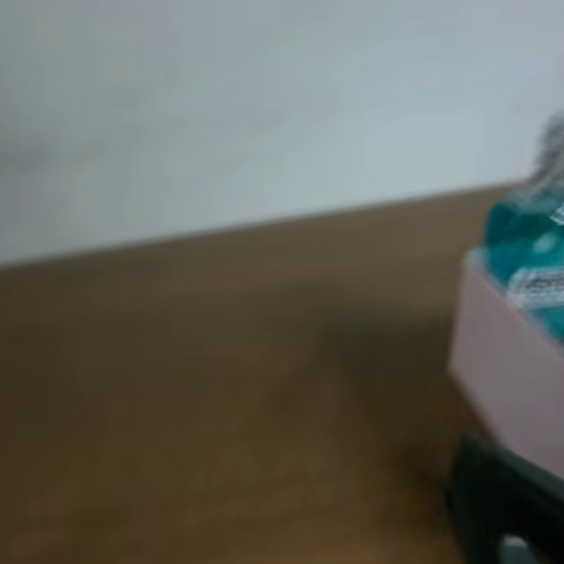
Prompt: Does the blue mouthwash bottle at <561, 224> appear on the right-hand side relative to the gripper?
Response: Yes

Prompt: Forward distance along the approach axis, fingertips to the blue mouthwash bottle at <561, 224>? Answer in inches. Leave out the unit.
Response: 7.3

